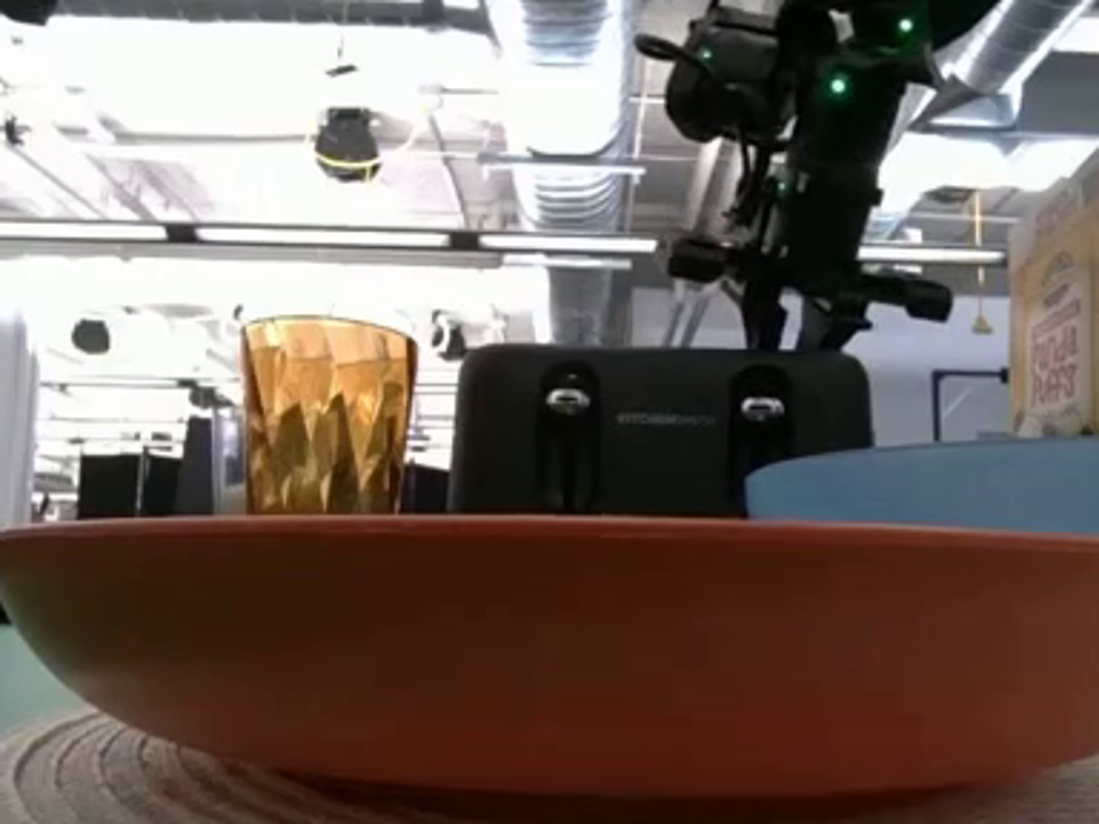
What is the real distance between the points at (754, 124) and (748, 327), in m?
0.12
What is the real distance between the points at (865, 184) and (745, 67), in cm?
9.8
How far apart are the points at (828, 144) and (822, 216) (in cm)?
3.9
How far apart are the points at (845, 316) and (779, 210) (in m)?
0.08
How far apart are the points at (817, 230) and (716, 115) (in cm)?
9.5
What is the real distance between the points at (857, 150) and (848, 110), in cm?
2.2
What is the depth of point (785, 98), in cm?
54.8
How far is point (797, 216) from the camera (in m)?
0.55
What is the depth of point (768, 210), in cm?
58.4
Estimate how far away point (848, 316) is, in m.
0.58
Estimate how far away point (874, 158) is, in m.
0.53
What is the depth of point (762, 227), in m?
0.59
